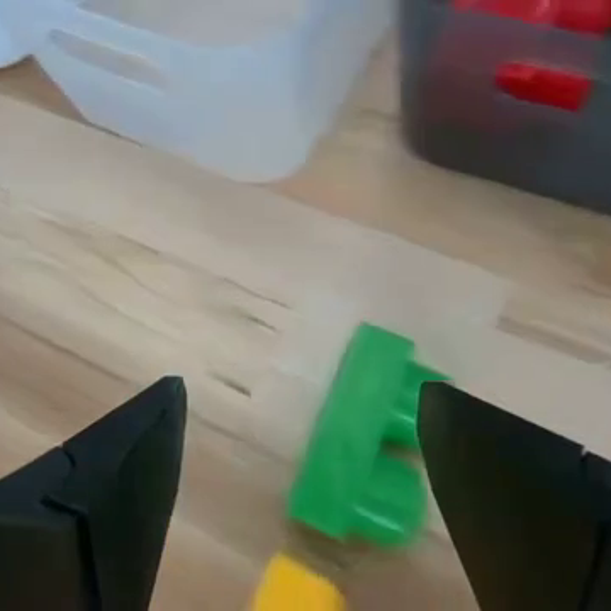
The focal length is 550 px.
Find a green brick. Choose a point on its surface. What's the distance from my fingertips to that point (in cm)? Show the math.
Where the fingertips would meet: pixel (304, 401), depth ≈ 10.9 cm
Green brick: pixel (362, 431), depth ≈ 16.4 cm
Ahead = object depth − fingertip depth = 16.4 − 10.9 = 5.5 cm
Right of the fingertips ≈ 2.2 cm
Down from the fingertips ≈ 1.8 cm
Total distance = √(ahead² + right² + down²) = √(5.5² + 2.2² + 1.8²) = 6.2 cm
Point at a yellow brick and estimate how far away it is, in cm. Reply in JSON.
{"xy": [292, 584], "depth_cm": 15.2}
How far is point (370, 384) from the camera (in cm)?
16.8
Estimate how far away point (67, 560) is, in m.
0.06
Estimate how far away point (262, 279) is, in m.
0.22
